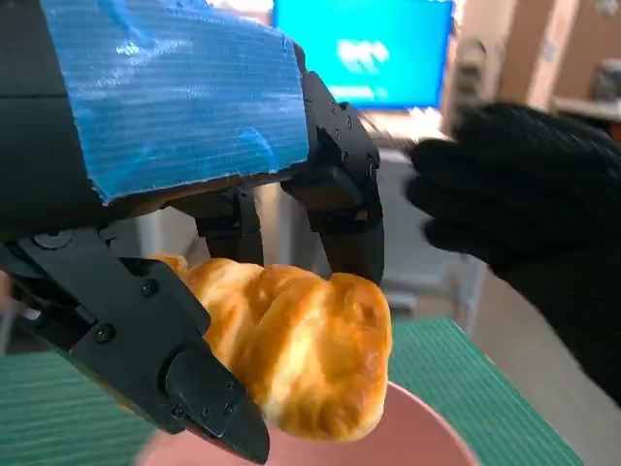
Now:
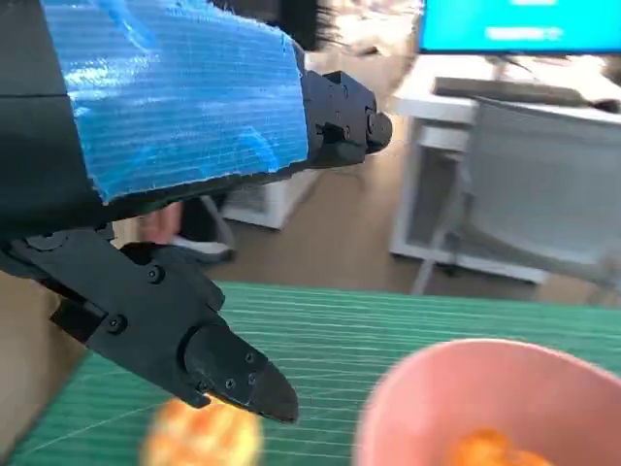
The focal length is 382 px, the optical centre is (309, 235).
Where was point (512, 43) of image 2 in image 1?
[355, 99]
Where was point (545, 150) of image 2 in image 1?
[387, 189]
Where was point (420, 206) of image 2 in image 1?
[298, 247]
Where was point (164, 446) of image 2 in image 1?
out of view
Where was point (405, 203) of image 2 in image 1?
[284, 245]
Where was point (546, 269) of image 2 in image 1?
[407, 293]
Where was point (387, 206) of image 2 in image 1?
[273, 249]
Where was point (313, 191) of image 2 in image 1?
[198, 241]
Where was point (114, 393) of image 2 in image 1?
out of view
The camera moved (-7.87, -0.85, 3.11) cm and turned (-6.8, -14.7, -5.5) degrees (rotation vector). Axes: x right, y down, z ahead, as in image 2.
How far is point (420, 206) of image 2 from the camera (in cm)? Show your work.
Same point in image 1: (298, 247)
Lens distortion: small
With the camera's turn undone = (298, 247) rotated by (6.8, 14.7, 5.5) degrees = (399, 205)
Shift in x = 399 − 420 = -21 px
Pixels from centre = 399 − 309 = 90 px
Depth = (focal length × move right − pixels from centre × move ahead) ÷ shift = (382 × (-7.87) − 90 × 3.11) ÷ (-21) = (-3006.34 − 279.9) ÷ (-21) = -3286.24 ÷ (-21) = 156.5 cm
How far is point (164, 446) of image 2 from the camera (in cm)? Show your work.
Same point in image 1: out of view, so can't triangulate
Estimated depth ≈ 24.2 cm
